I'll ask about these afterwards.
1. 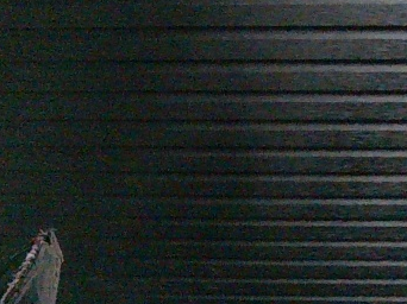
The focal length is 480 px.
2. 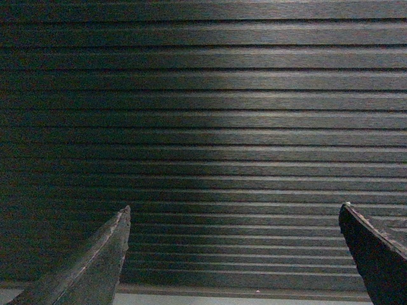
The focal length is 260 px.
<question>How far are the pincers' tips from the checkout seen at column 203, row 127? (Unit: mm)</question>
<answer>206</answer>
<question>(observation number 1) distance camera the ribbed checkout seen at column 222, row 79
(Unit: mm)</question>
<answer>328</answer>
